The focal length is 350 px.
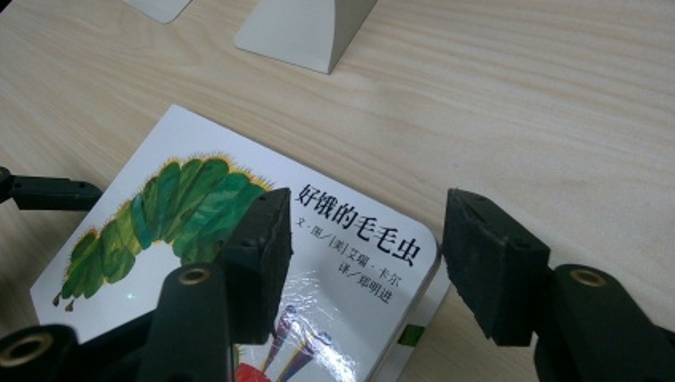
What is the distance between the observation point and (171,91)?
23.5cm

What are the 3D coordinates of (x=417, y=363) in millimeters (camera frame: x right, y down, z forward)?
(32, 68, 136)

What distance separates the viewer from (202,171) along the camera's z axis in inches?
7.27

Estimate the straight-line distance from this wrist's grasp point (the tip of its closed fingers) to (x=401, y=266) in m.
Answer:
0.035

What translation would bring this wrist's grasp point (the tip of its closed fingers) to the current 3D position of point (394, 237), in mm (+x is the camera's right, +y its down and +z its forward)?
(14, 10, 28)

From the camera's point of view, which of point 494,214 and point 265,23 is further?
point 265,23

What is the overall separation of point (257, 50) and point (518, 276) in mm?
208

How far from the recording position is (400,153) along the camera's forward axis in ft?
0.557

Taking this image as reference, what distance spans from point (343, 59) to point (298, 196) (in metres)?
0.091

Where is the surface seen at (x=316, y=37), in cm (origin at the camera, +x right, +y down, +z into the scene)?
(-1.2, -9.5, 21.1)

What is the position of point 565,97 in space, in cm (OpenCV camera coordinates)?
(10.4, -4.3, 15.6)

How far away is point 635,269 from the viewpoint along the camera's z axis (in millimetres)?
127

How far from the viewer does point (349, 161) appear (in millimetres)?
176

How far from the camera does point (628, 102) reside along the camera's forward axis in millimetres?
147

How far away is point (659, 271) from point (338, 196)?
0.123 meters

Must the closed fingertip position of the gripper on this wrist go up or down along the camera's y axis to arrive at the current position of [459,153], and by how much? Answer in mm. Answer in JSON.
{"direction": "up", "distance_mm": 26}

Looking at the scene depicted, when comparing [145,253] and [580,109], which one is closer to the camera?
[580,109]

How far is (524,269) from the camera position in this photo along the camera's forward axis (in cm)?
6.9

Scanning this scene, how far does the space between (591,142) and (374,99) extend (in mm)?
100

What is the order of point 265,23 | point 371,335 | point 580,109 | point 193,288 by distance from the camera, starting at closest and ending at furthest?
point 193,288, point 371,335, point 580,109, point 265,23

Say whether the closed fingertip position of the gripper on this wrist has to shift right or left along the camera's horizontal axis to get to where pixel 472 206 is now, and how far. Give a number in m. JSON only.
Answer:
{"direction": "right", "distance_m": 0.025}

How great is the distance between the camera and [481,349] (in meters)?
0.132

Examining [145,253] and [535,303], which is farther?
[145,253]

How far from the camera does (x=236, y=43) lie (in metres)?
0.231

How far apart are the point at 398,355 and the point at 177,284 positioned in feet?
0.343

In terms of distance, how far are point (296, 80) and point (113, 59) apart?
0.548 ft

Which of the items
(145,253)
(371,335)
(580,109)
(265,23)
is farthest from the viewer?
(265,23)
